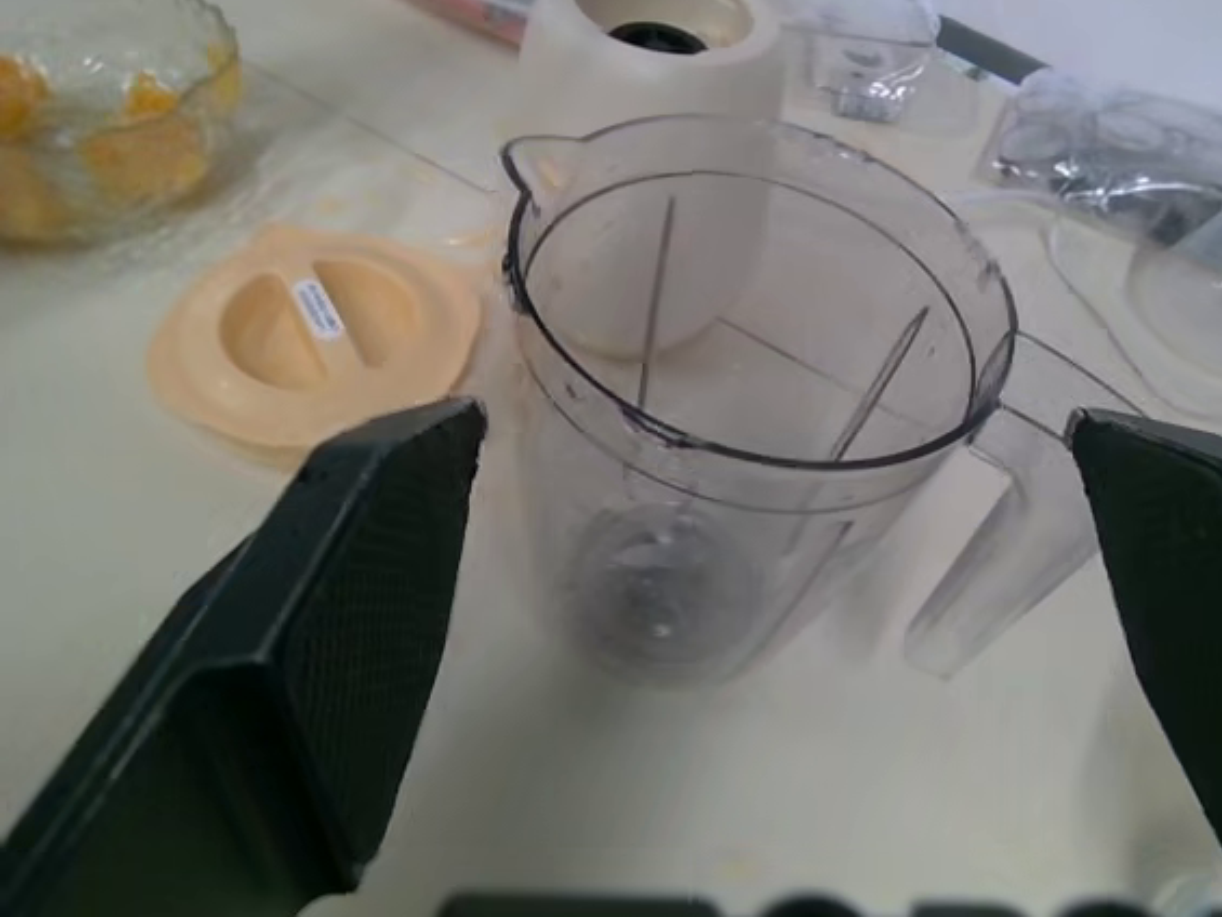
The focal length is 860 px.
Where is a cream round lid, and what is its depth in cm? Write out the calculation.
Location: (310, 334)
Endpoints: (162, 324), (467, 359)
Size in pixels = sqrt((467 - 162)^2 + (359 - 324)^2) = 307 px
True size ≈ 12.1 cm
Distance from the camera = focal length * true size / size in pixels = 860 * 12.1 / 307 = 33.9 cm
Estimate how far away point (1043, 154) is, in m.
0.575
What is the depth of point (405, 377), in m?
0.348
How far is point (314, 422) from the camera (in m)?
0.325
